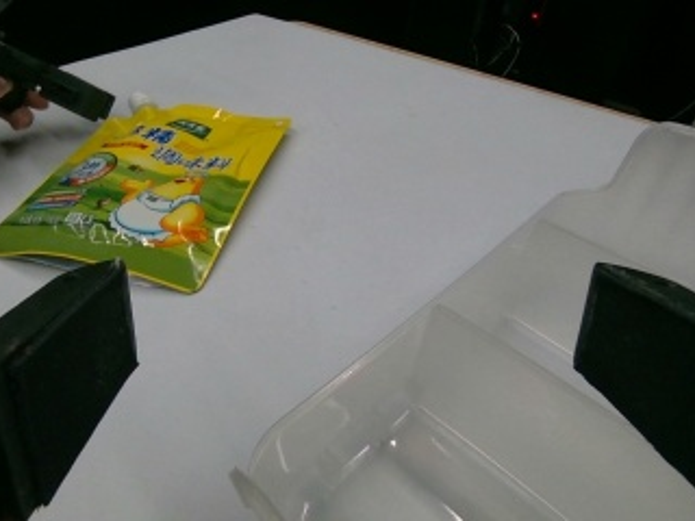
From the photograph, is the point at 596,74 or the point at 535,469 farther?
the point at 596,74

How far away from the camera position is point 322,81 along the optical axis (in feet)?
1.59

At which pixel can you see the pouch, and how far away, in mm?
(146,196), 288 mm

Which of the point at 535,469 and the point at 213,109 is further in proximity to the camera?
the point at 213,109

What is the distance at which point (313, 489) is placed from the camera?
175 mm

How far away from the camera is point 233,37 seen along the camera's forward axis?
58.6cm

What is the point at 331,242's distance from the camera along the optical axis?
0.29m

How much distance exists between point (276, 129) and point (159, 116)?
98mm

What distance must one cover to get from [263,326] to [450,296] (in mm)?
97

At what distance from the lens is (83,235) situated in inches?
10.32

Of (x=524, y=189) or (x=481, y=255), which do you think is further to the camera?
(x=524, y=189)

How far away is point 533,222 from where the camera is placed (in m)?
0.22

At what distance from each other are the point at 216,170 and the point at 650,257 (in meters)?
0.26

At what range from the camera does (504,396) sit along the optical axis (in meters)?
0.16

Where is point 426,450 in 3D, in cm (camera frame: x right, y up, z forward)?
(3.2, -7.7, 19.3)

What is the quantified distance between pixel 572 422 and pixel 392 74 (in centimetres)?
42.7

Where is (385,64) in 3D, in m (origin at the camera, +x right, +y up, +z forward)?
(0.041, 0.215, 0.520)

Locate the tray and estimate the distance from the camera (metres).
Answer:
(504, 359), 0.153 metres

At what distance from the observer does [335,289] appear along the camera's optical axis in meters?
0.26
